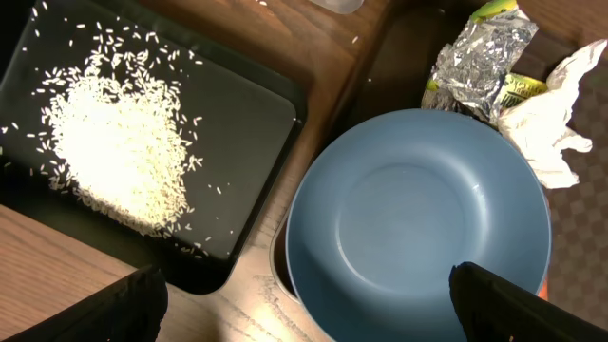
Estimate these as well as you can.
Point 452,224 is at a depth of 27.8cm.
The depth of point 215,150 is 27.4cm.
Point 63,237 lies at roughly 28.3cm from the camera.
